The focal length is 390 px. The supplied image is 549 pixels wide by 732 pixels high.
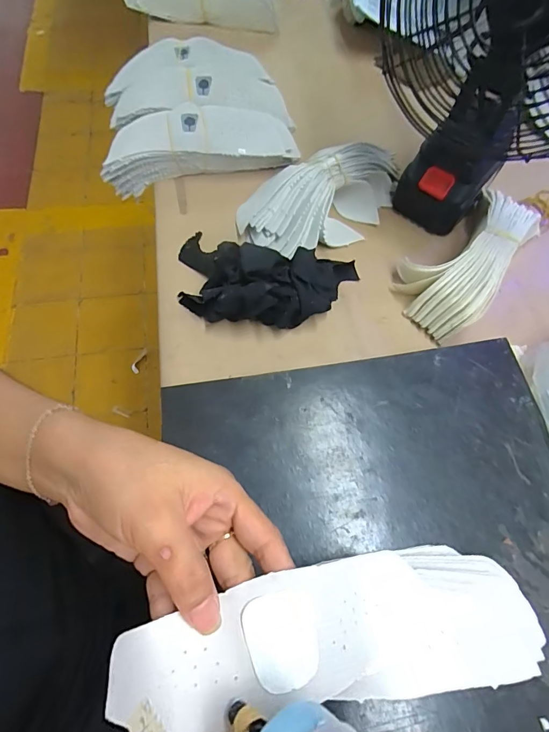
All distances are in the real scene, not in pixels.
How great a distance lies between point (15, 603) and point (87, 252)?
3.894 feet

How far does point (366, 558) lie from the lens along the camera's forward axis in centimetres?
21.9

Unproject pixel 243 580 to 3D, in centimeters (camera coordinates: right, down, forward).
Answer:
(-1.6, 10.7, 19.7)

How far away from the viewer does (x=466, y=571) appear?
24.9 cm

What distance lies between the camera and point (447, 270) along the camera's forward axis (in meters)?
0.36

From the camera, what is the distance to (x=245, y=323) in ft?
1.22

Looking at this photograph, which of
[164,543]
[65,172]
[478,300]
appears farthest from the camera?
[65,172]

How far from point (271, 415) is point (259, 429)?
0.049ft

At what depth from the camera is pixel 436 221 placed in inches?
16.71

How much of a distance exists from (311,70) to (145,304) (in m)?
0.84

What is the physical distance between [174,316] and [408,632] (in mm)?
299

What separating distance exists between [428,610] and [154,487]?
17.1 centimetres

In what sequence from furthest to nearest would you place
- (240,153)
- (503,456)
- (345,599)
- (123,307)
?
(123,307)
(240,153)
(503,456)
(345,599)

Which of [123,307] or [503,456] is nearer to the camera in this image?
[503,456]

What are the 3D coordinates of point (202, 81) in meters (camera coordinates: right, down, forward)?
(-0.079, -0.312, 0.433)

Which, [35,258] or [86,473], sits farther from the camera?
[35,258]

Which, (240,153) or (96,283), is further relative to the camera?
(96,283)

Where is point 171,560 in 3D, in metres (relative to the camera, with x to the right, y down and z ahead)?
(-0.046, 0.088, 0.178)

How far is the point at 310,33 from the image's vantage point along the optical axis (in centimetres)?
58.5

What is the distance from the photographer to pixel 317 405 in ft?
1.04

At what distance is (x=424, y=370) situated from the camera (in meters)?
0.33

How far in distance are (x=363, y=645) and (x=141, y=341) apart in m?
1.13

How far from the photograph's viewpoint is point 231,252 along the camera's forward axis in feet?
1.24
